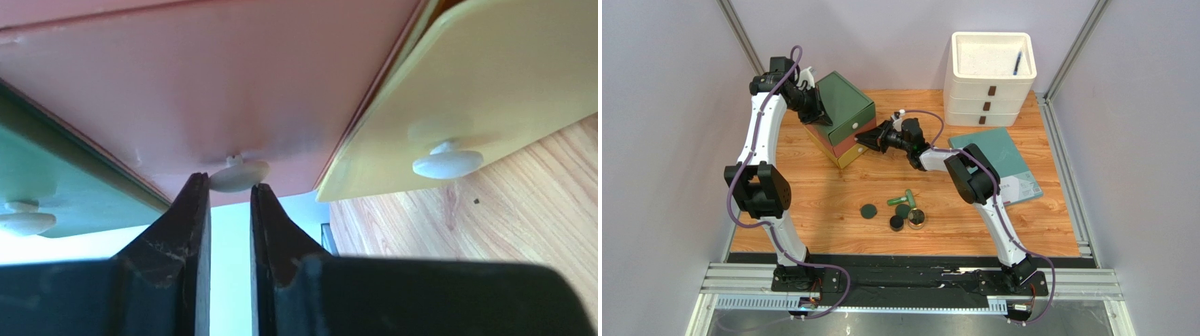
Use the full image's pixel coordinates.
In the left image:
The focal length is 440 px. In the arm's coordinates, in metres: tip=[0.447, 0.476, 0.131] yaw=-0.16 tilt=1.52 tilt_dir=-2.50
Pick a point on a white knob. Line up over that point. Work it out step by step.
White knob: pixel (239, 171)
Going straight down, the gripper lands at: (235, 187)
Gap right in the picture ≈ -0.008 m
Gap up in the picture ≈ 0.011 m
Picture right, in the arm's axes = (cos(yaw), sin(yaw)) = (cos(-0.16), sin(-0.16)) = (0.987, -0.159)
Picture up, in the arm's axes = (-sin(yaw), cos(yaw)) = (0.159, 0.987)
Move = gap right * picture right + gap up * picture up = -0.008 * (0.987, -0.159) + 0.011 * (0.159, 0.987) = (-0.006, 0.012) m
New position = tip + move = (0.447, 0.476) + (-0.006, 0.012) = (0.441, 0.488) m
Distance to move = sqrt((-0.006)^2 + 0.012^2) = 0.013 m
Lined up before moving (within 0.02 m)? 0.013 < 0.02, so yes
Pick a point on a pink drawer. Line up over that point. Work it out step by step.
Pink drawer: pixel (217, 78)
Going straight down, the gripper lands at: (235, 187)
Gap right in the picture ≈ -0.036 m
Gap up in the picture ≈ 0.059 m
Picture right, in the arm's axes = (cos(yaw), sin(yaw)) = (cos(-0.16), sin(-0.16)) = (0.987, -0.159)
Picture up, in the arm's axes = (-sin(yaw), cos(yaw)) = (0.159, 0.987)
Move = gap right * picture right + gap up * picture up = -0.036 * (0.987, -0.159) + 0.059 * (0.159, 0.987) = (-0.026, 0.064) m
New position = tip + move = (0.447, 0.476) + (-0.026, 0.064) = (0.421, 0.540) m
Distance to move = sqrt((-0.026)^2 + 0.064^2) = 0.069 m
Lined up before moving (within 0.02 m)? 0.069 >= 0.02, so no
